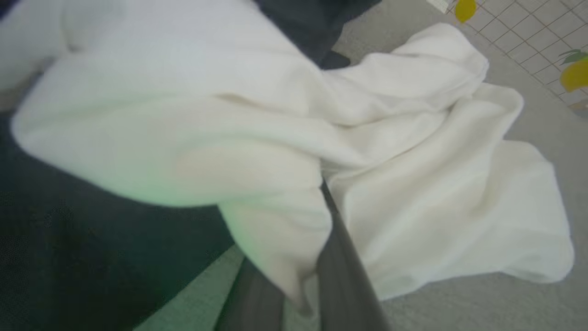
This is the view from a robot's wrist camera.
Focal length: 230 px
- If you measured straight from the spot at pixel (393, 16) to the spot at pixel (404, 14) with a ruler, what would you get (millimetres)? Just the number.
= 17
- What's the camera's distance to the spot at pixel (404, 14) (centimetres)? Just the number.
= 20.8
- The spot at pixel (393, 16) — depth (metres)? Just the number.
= 0.202
